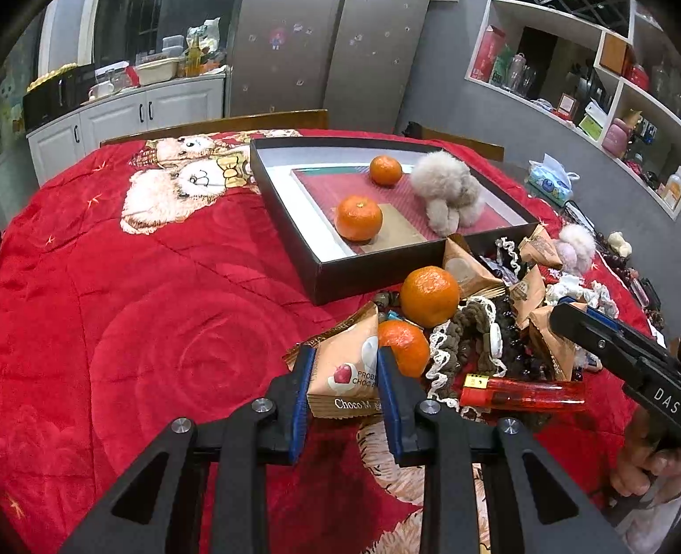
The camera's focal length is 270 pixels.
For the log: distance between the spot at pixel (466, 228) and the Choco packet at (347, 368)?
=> 0.238 metres
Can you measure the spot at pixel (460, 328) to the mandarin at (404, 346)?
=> 0.052 metres
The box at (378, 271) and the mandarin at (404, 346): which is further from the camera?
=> the box
